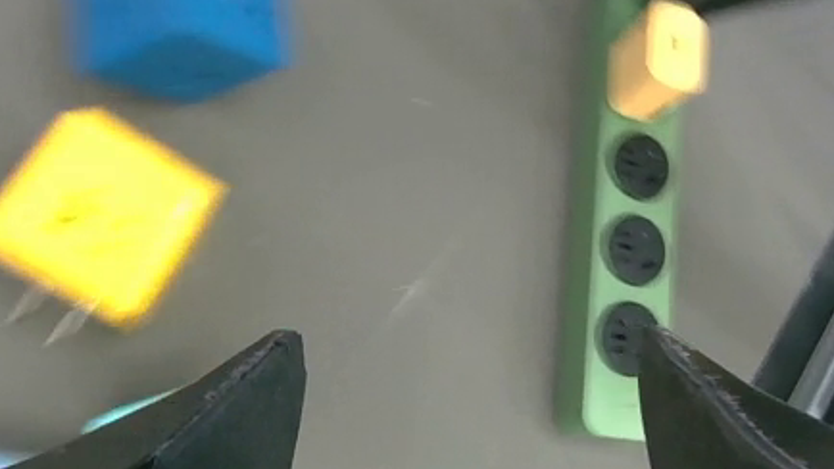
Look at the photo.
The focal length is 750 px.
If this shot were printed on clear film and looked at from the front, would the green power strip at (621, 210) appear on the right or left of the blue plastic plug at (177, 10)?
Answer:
right
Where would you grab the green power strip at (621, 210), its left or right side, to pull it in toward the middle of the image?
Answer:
left
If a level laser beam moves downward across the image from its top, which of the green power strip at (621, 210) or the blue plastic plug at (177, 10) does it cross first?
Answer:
the blue plastic plug
